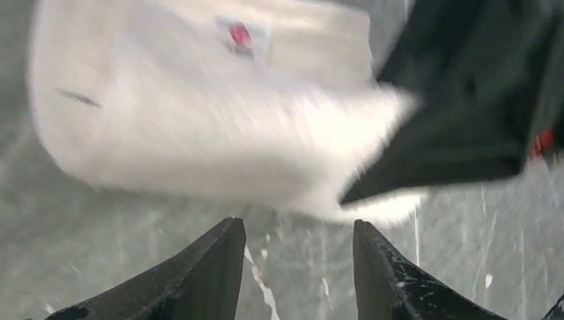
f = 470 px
the point at 429,315 camera depth: 7.3cm.
measured depth of the point at 43,180: 21.0cm.
the point at 150,191 depth: 23.2cm.
estimated depth of the point at 451,87: 16.2cm.
